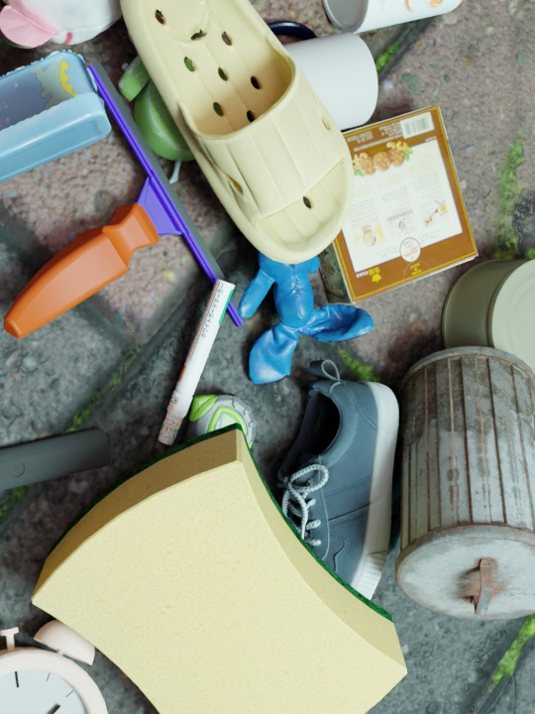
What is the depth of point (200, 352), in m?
0.76
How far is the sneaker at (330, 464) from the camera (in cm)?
79.0
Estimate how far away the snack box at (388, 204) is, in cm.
82.2
